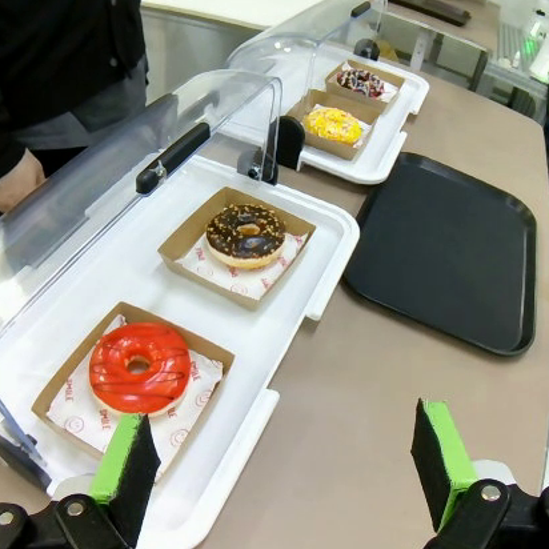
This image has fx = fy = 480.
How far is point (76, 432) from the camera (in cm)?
40.0
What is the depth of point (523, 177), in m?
0.785
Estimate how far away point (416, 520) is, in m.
0.377
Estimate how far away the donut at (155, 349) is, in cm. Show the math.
Physical size ≈ 9.1 cm
Edges: (89, 368), (189, 368)
Size in the image = 189 − 89 = 100 px
Depth = focal length × physical size / size in the image = 480 × 9.1 / 100 = 43.7 cm
